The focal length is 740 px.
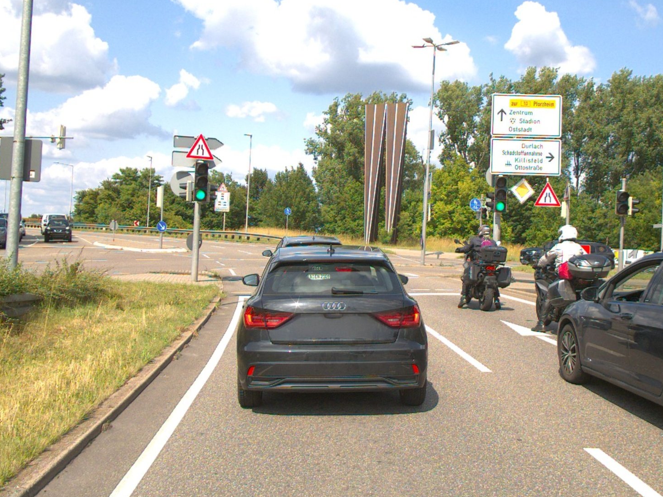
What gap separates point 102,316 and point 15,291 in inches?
71.8

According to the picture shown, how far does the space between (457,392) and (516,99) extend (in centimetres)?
1798

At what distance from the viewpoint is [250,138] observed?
198 ft

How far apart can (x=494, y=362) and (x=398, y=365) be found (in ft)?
10.6

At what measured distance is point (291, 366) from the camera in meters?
6.09

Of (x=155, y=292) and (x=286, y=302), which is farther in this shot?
(x=155, y=292)

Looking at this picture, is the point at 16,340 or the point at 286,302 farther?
the point at 16,340

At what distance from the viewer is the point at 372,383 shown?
6149 millimetres

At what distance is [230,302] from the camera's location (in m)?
16.9

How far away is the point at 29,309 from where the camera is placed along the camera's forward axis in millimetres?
10424

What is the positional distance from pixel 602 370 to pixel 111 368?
4917 millimetres

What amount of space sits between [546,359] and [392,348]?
4011 mm

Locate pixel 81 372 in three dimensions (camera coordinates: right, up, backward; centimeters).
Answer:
(-249, -118, -737)

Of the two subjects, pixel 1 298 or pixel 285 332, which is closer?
pixel 285 332

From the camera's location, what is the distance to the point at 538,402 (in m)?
6.91

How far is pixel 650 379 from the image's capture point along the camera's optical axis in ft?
20.4

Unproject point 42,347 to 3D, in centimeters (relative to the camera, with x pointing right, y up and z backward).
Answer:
(-324, -106, -832)

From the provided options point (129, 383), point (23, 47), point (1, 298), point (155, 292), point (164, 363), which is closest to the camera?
point (129, 383)

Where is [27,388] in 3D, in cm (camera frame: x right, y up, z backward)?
(-263, -116, -641)

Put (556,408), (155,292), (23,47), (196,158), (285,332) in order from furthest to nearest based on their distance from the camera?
1. (196,158)
2. (155,292)
3. (23,47)
4. (556,408)
5. (285,332)

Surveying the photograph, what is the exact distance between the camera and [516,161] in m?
23.4

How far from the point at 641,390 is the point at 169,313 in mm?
8246

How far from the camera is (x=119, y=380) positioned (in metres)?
7.15
